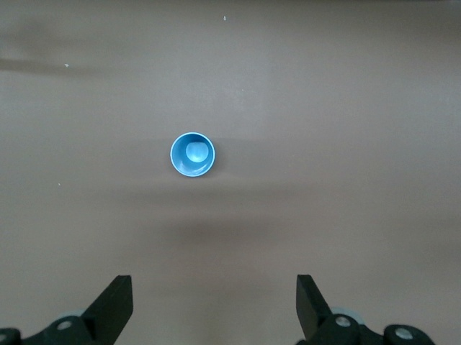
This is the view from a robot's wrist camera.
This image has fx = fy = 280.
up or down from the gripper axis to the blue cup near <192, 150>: up
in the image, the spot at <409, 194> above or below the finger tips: above
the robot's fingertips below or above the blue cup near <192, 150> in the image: below
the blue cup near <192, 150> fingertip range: 0.45 meters
